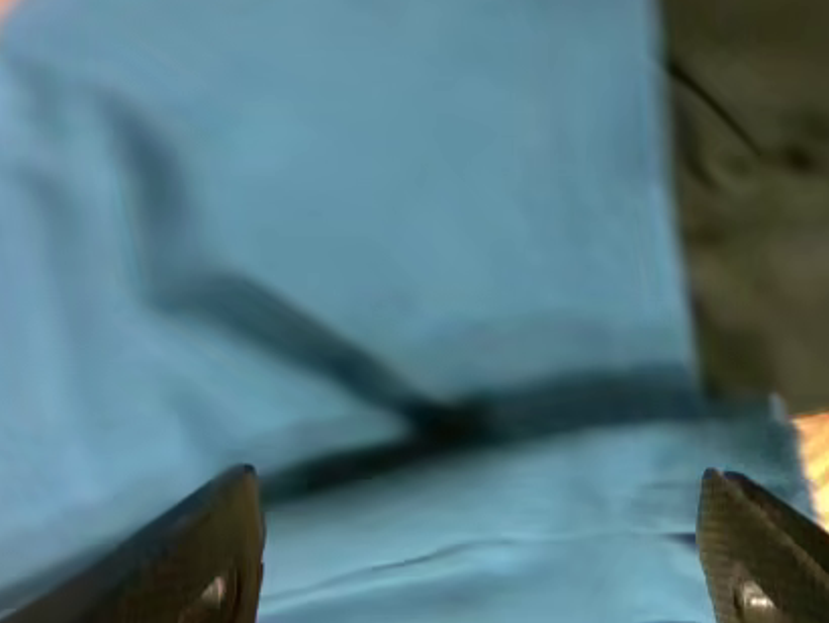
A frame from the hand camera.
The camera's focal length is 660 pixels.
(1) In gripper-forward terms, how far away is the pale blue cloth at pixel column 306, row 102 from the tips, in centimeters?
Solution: approximately 13.9 centimeters
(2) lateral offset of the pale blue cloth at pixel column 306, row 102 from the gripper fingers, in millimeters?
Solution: 61 millimeters left
